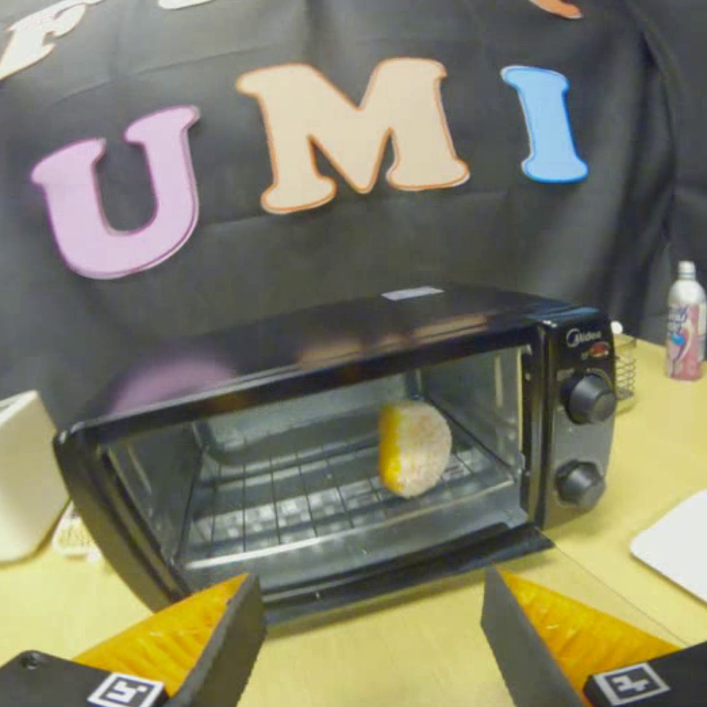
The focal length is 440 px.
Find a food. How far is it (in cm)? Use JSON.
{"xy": [415, 446], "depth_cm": 27.0}
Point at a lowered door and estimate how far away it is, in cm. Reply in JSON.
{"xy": [368, 700], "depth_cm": 20.9}
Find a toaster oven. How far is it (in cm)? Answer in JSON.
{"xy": [338, 444], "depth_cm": 40.0}
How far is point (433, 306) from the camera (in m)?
0.31
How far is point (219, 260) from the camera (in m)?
0.62
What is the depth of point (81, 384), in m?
0.65
